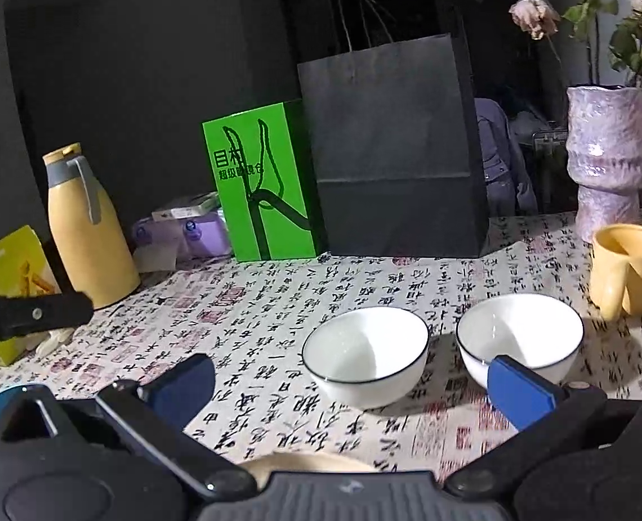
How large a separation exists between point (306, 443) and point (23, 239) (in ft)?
2.297

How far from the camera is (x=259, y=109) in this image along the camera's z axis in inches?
26.17

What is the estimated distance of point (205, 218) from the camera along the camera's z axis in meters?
0.818

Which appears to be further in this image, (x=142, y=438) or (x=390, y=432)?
(x=390, y=432)

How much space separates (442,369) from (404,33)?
4.188 metres

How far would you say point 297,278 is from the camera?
0.674m

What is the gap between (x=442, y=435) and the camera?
31.9 centimetres

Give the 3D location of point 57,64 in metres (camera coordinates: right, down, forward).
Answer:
(-2.129, -1.539, 2.578)

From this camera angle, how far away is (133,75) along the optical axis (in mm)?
2871

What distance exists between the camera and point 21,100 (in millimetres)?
2315

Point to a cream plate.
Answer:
(307,463)

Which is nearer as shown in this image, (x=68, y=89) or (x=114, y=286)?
(x=114, y=286)

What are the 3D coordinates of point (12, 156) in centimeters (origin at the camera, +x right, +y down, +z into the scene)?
(-219.8, -72.7, 230.7)

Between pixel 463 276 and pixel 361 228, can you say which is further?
pixel 361 228

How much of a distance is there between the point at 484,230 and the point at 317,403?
0.403 meters

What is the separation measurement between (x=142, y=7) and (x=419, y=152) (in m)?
3.143

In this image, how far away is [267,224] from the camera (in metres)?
0.750

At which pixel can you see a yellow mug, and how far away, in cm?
(627,269), 35.1 cm

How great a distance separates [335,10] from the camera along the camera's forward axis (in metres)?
3.945
